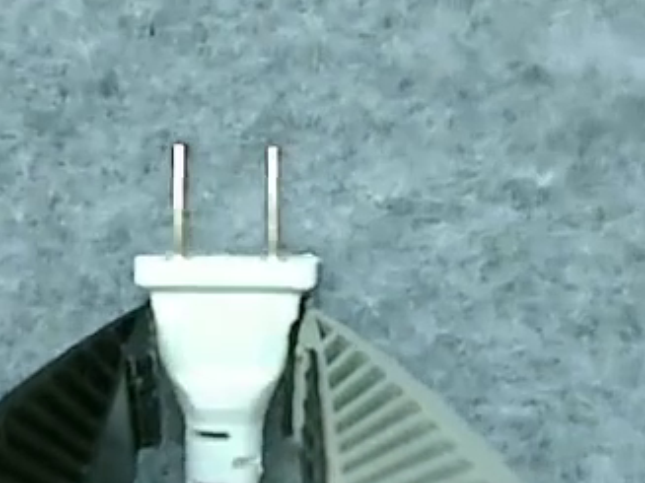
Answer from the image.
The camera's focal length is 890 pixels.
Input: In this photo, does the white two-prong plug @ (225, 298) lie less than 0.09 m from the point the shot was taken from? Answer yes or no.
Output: no
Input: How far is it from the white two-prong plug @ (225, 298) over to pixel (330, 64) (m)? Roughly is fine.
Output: 0.03
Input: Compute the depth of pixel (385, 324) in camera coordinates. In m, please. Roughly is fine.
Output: 0.13
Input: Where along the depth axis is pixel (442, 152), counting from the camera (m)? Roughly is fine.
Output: 0.12
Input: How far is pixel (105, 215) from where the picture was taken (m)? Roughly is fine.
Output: 0.12
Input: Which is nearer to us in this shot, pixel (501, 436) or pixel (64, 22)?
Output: pixel (64, 22)
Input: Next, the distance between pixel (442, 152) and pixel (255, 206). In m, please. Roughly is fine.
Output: 0.03
